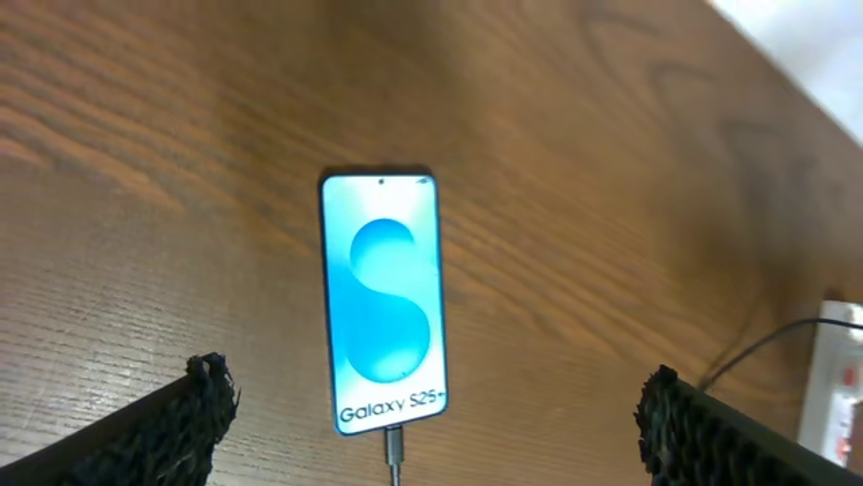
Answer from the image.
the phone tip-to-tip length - 155 millimetres.
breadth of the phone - 74 millimetres.
